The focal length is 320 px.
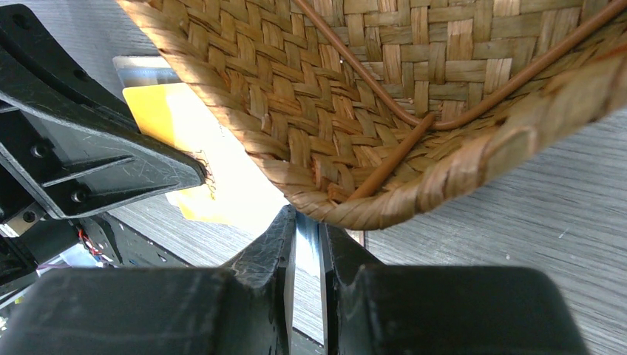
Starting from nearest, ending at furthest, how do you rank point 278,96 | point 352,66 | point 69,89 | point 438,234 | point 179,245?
point 278,96
point 352,66
point 438,234
point 69,89
point 179,245

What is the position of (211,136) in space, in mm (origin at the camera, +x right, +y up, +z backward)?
(-52, 21, -159)

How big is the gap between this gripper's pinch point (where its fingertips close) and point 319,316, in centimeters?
9.5

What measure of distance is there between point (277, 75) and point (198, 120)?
0.271ft

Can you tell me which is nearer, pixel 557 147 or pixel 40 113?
pixel 557 147

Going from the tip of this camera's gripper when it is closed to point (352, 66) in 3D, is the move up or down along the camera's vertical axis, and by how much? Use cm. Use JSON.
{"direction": "up", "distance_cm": 5.4}

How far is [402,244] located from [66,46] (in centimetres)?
26.1

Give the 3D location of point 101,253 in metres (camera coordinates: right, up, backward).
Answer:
(-0.283, -0.099, -0.420)

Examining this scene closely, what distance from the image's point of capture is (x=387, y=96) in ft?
0.339

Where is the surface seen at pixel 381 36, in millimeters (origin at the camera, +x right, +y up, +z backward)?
(21, 45, -100)

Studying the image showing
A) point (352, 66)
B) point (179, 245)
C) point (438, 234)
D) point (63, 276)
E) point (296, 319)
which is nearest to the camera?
point (63, 276)

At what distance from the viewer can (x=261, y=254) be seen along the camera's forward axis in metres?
0.089

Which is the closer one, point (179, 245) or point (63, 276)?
point (63, 276)

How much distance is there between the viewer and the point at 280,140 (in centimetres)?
6.9

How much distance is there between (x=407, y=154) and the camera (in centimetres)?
8.2

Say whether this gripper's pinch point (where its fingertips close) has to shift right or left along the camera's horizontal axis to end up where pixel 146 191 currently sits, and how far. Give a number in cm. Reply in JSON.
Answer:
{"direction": "left", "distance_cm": 9.0}

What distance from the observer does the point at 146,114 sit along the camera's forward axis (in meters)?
0.159

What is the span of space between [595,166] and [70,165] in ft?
0.736

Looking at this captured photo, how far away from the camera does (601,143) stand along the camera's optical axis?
0.275ft

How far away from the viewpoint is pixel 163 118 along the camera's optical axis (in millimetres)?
159

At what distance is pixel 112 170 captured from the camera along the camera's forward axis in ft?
0.561

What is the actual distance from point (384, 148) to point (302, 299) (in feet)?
0.511

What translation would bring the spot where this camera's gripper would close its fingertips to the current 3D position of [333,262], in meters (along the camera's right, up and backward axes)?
(0.008, -0.005, 0.066)

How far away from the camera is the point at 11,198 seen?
16.5 cm

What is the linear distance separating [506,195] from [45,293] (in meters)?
0.116

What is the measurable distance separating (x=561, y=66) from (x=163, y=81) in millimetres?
178

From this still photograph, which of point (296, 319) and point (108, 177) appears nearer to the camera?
point (108, 177)
